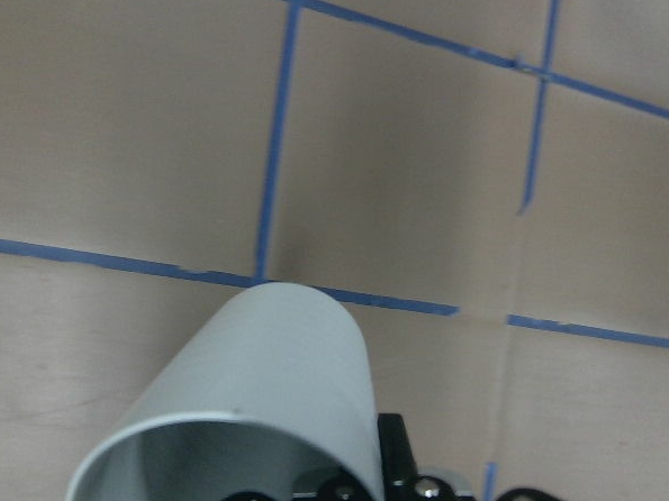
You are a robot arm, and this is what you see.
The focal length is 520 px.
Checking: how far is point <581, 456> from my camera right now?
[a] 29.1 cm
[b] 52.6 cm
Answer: b
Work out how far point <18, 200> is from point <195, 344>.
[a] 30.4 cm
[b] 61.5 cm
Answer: a
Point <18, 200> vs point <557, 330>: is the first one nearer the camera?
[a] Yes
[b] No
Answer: a
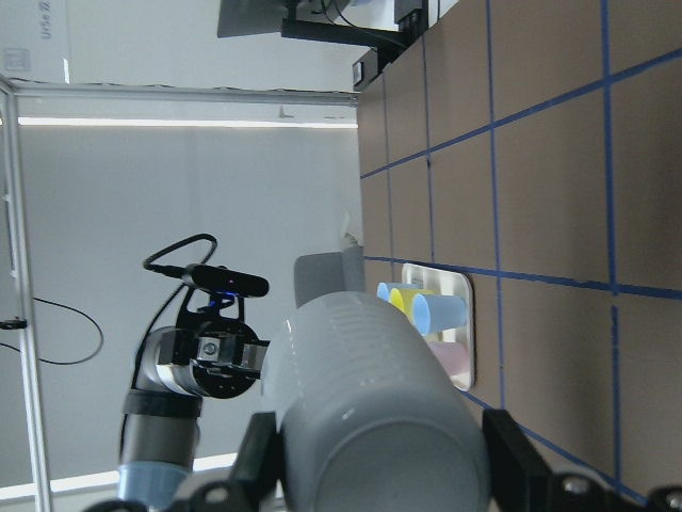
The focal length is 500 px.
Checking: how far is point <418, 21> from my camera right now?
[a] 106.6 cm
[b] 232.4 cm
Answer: a
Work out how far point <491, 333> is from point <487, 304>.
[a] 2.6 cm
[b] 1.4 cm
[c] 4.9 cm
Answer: c
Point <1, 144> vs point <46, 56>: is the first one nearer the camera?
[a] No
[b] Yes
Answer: b
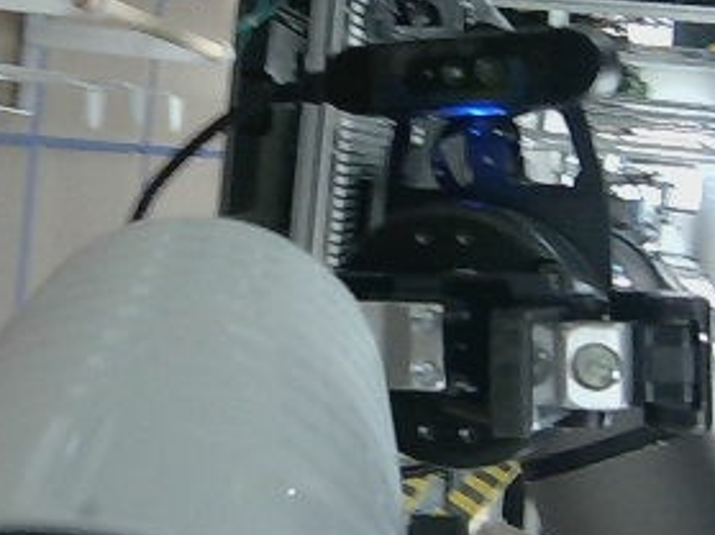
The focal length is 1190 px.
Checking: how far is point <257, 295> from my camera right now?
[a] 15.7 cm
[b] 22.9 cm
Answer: a
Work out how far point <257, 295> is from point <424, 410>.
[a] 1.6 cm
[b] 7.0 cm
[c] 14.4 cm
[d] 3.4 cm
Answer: c
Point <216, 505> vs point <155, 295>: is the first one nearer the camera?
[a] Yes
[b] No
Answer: a
